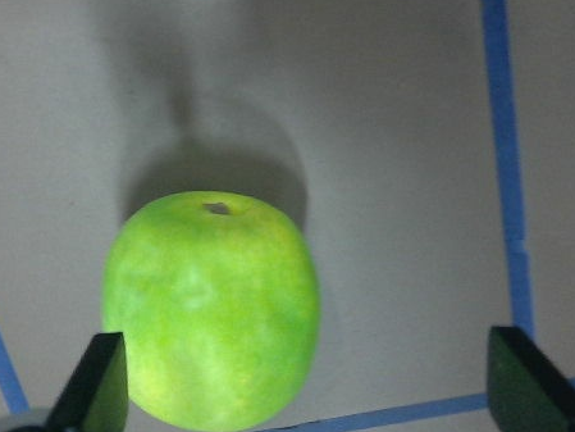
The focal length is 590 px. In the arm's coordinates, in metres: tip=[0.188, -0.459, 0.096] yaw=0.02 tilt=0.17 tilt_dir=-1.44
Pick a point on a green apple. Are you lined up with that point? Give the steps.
Green apple: pixel (211, 290)
Where the gripper would land: (289, 244)
Error right in the picture ≈ -0.027 m
Error up in the picture ≈ -0.004 m
Picture right, in the arm's axes = (cos(yaw), sin(yaw)) = (cos(0.02), sin(0.02)) = (1.000, 0.020)
Picture up, in the arm's axes = (-sin(yaw), cos(yaw)) = (-0.020, 1.000)
Move = error right · picture right + error up · picture up = -0.027 · (1.000, 0.020) + (-0.004) · (-0.020, 1.000) = (-0.027, -0.005) m
Target = tip + move = (0.188, -0.459) + (-0.027, -0.005) = (0.161, -0.464) m
Distance to move = √((-0.027)² + (-0.005)²) = 0.027 m
Lined up (within 0.02 m)? 0.027 ≥ 0.02, so no
